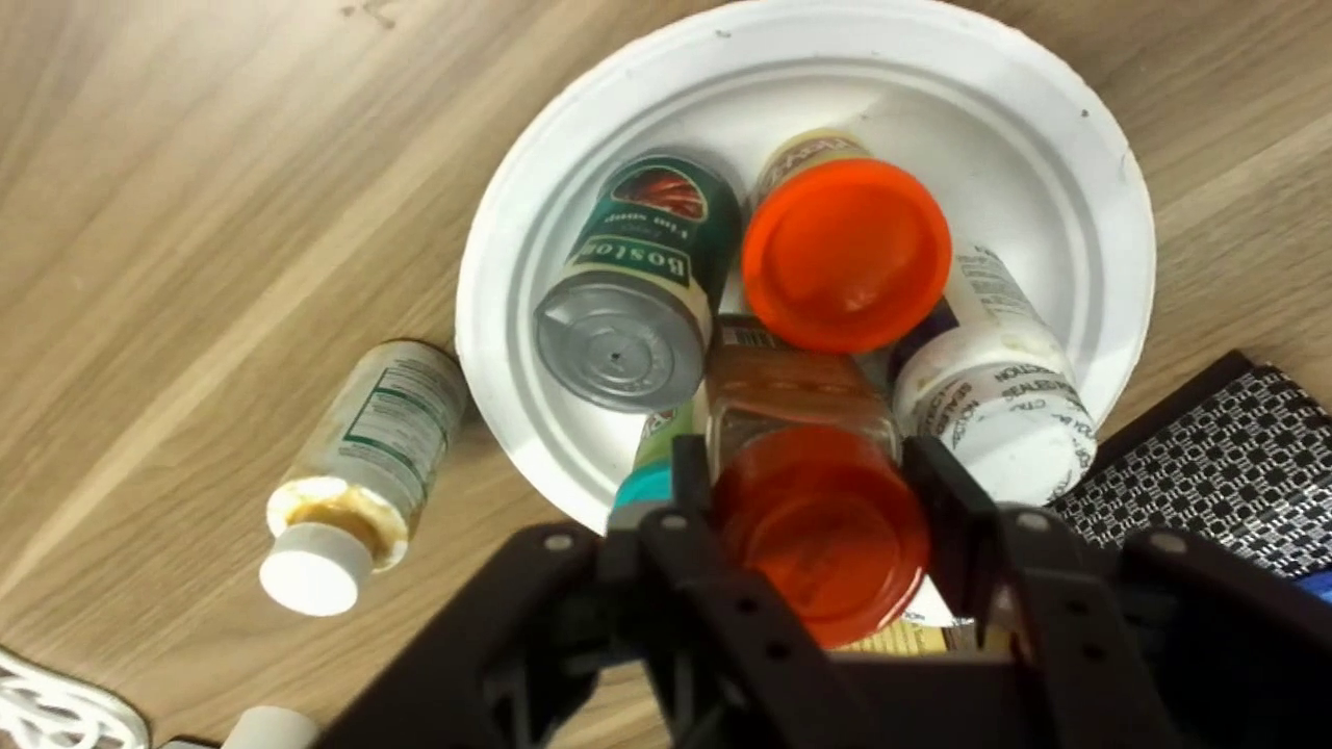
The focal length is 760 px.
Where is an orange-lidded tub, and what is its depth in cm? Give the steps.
Position in the image: (848, 255)
Opposite edges: (742, 255), (952, 255)
Apparent size = 952 - 742 = 210 px
Actual size ≈ 5.0 cm
Distance from the camera = focal length * actual size / apparent size = 760 * 5.0 / 210 = 18.1 cm
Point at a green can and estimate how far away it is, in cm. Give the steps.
Position in the image: (656, 251)
Opposite edges: (565, 263), (719, 304)
Apparent size = sqrt((719 - 565)^2 + (304 - 263)^2) = 159 px
Actual size ≈ 4.0 cm
Distance from the camera = focal length * actual size / apparent size = 760 * 4.0 / 159 = 19.1 cm
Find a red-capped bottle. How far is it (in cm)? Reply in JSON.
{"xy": [791, 389], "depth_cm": 17.7}
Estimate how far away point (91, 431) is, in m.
0.311
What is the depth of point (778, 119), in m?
0.220
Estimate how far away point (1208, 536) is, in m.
0.235
